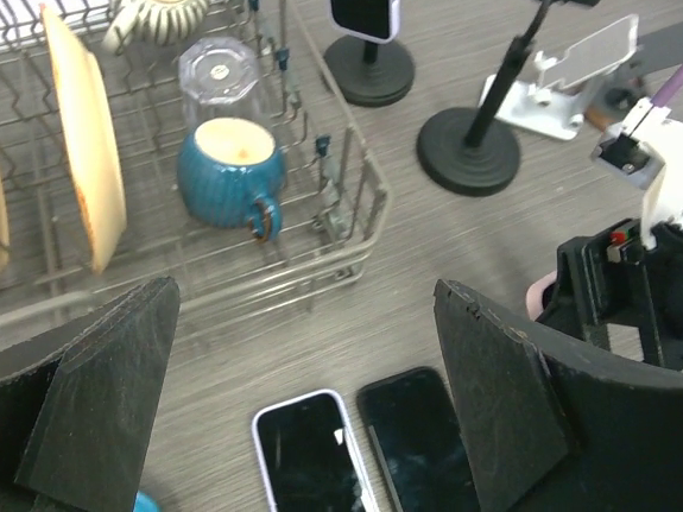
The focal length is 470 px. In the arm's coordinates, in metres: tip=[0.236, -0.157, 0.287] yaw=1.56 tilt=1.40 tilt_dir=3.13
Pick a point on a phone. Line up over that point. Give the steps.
Phone: at (307, 447)
Where the gripper would land: (297, 413)
Offset right in the picture ≈ 0.008 m
Offset up in the picture ≈ -0.025 m
Picture right, in the arm's axes = (cos(yaw), sin(yaw)) = (cos(1.56), sin(1.56)) = (0.011, 1.000)
Picture up, in the arm's axes = (-sin(yaw), cos(yaw)) = (-1.000, 0.011)
Move = offset right × picture right + offset up × picture up = 0.008 × (0.011, 1.000) + (-0.025) × (-1.000, 0.011) = (0.025, 0.008) m
Target = tip + move = (0.236, -0.157) + (0.025, 0.008) = (0.261, -0.149) m
Distance to move = √(0.025² + 0.008²) = 0.026 m
Lined up before the move (within 0.02 m)? 0.026 ≥ 0.02, so no
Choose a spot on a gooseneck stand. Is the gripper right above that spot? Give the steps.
Gooseneck stand: at (467, 150)
Where the gripper would land: (297, 413)
Offset right in the picture ≈ 0.174 m
Offset up in the picture ≈ 0.256 m
Picture right, in the arm's axes = (cos(yaw), sin(yaw)) = (cos(1.56), sin(1.56)) = (0.011, 1.000)
Picture up, in the arm's axes = (-sin(yaw), cos(yaw)) = (-1.000, 0.011)
Move = offset right × picture right + offset up × picture up = 0.174 × (0.011, 1.000) + 0.256 × (-1.000, 0.011) = (-0.254, 0.177) m
Target = tip + move = (0.236, -0.157) + (-0.254, 0.177) = (-0.018, 0.020) m
Distance to move = √((-0.254)² + 0.177²) = 0.310 m
Lined up (within 0.02 m)? 0.310 ≥ 0.02, so no
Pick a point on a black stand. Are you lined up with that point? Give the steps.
Black stand: at (375, 75)
Where the gripper would land: (297, 413)
Offset right in the picture ≈ 0.084 m
Offset up in the picture ≈ 0.362 m
Picture right, in the arm's axes = (cos(yaw), sin(yaw)) = (cos(1.56), sin(1.56)) = (0.011, 1.000)
Picture up, in the arm's axes = (-sin(yaw), cos(yaw)) = (-1.000, 0.011)
Move = offset right × picture right + offset up × picture up = 0.084 × (0.011, 1.000) + 0.362 × (-1.000, 0.011) = (-0.361, 0.088) m
Target = tip + move = (0.236, -0.157) + (-0.361, 0.088) = (-0.125, -0.069) m
Distance to move = √((-0.361)² + 0.088²) = 0.372 m
Lined up (within 0.02 m)? 0.372 ≥ 0.02, so no
